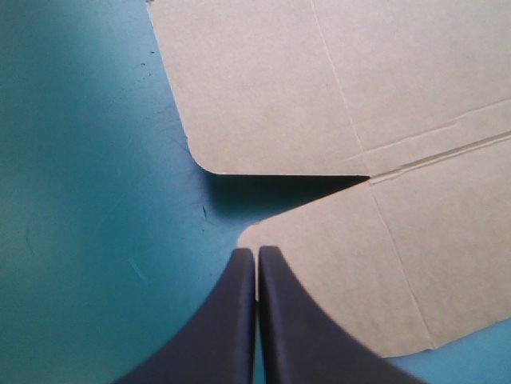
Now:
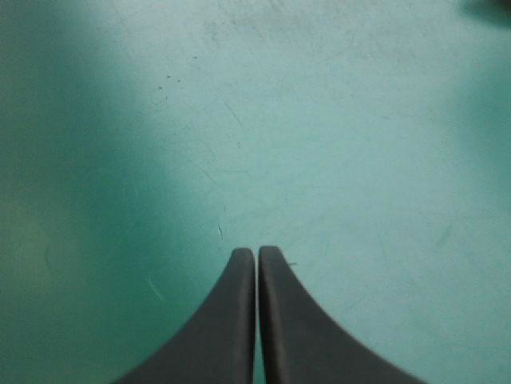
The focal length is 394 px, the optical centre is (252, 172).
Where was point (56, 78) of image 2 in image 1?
[32, 51]
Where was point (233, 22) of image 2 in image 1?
out of view
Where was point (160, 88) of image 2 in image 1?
[142, 64]
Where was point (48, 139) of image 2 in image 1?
[24, 116]
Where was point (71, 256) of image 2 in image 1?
[50, 237]
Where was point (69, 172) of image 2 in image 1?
[47, 151]
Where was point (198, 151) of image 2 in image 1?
[182, 131]
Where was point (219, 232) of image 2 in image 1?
[204, 213]
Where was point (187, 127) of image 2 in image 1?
[170, 106]
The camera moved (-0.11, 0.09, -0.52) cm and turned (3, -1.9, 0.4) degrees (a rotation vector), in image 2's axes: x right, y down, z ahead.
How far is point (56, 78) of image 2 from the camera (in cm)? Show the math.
Match in image 1: (32, 51)
Lens distortion: small
Without the rotation = (32, 51) rotated by (-3, 1.9, -0.4) degrees = (51, 77)
Parallax in x = 51 - 56 = -5 px, too small to triangulate
Depth by eye ≈ 34.5 cm
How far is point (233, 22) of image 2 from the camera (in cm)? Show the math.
Match in image 1: out of view, so can't triangulate
Depth by eye ≈ 36.2 cm
